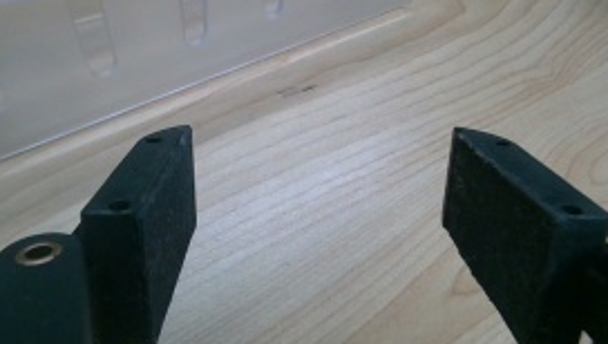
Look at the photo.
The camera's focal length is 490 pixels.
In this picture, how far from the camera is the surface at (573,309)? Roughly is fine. roughly 8cm
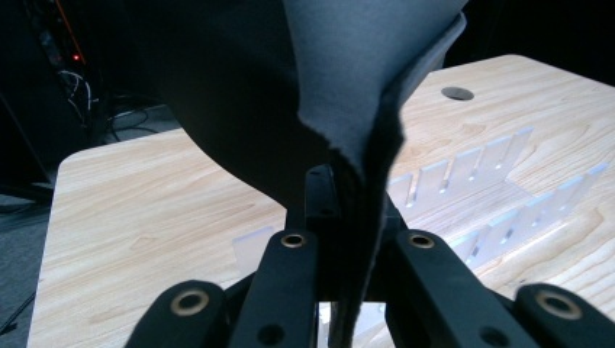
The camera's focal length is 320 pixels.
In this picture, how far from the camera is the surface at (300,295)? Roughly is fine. roughly 6cm
